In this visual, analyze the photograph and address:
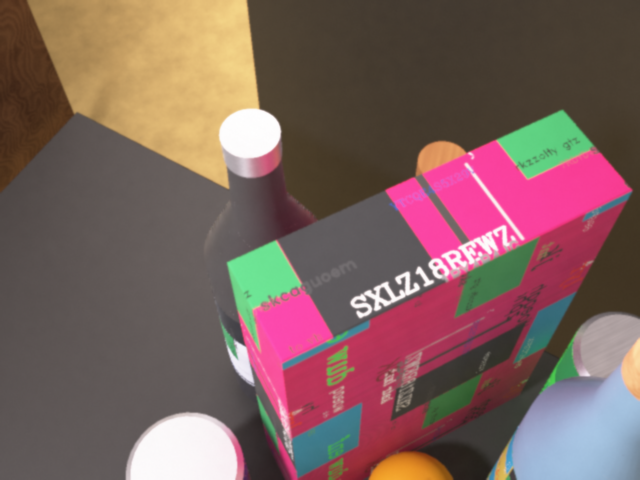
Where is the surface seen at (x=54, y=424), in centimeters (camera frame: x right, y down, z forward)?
(-20.6, 14.3, 65.2)

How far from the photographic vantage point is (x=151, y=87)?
1.775 metres

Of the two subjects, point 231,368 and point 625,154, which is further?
point 625,154

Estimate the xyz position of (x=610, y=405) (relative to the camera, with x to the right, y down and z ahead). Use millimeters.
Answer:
(133, 76, 385)

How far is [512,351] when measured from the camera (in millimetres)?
543

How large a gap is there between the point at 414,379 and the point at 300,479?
0.113 m

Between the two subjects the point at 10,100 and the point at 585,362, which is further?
the point at 10,100

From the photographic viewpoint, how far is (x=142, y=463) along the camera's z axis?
525 mm

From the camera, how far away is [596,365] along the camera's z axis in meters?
0.542

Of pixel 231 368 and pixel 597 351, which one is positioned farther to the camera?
pixel 231 368

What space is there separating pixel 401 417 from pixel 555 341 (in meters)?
0.792

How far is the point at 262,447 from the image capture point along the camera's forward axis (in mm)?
641

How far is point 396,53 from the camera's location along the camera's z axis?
0.958 m

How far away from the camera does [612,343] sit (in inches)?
21.63

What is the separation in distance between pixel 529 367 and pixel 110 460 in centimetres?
32.0

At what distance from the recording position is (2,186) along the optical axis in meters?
0.797

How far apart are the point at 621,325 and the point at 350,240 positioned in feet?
0.820

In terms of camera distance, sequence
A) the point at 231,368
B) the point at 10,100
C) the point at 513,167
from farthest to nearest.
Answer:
1. the point at 10,100
2. the point at 231,368
3. the point at 513,167

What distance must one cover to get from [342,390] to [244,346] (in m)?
0.139

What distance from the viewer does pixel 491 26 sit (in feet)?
2.786

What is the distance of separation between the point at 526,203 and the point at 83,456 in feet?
1.335

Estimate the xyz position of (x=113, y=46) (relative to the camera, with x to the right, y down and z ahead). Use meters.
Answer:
(-0.451, -0.422, 1.835)

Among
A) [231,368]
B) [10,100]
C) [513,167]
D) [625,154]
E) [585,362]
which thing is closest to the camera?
[513,167]
